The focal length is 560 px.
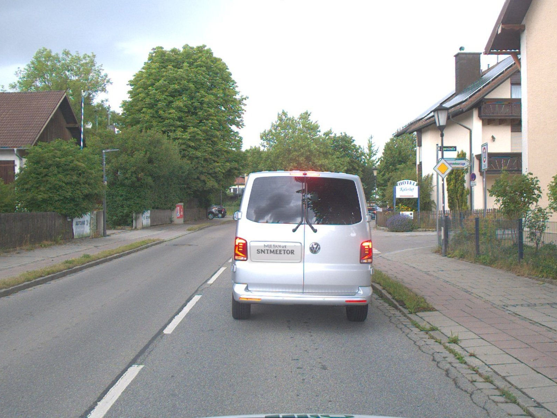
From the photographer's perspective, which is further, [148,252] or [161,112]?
[161,112]

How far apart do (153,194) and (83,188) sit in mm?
14795

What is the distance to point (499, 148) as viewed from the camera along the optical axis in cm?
3527

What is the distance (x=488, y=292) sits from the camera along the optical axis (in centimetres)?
947

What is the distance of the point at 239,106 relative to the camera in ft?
161

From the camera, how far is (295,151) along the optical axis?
78.1 m

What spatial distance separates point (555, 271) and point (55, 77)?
1565 inches

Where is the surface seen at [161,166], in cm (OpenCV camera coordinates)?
(-690, -239, 3301)

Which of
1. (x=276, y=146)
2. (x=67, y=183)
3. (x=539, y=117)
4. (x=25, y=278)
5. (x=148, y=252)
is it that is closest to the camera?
(x=25, y=278)

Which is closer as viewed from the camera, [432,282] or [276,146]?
[432,282]

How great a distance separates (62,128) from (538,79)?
34.3 meters

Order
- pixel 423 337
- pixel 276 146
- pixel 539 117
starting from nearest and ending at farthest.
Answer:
pixel 423 337 → pixel 539 117 → pixel 276 146

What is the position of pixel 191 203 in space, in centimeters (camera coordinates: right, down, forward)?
(-768, -42, 4966)

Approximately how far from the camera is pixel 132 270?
13.2m

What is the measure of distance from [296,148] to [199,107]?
32469 millimetres

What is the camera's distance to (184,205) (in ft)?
149

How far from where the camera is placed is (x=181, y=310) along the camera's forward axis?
8.34 metres

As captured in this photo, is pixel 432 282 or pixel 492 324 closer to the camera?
pixel 492 324

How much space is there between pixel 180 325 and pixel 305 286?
1.73 meters

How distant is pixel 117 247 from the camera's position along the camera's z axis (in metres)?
19.4

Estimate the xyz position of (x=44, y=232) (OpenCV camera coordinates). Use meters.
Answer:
(-7.88, 0.74, 18.90)

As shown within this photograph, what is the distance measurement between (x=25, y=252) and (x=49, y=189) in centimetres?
413

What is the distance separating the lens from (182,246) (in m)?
21.6
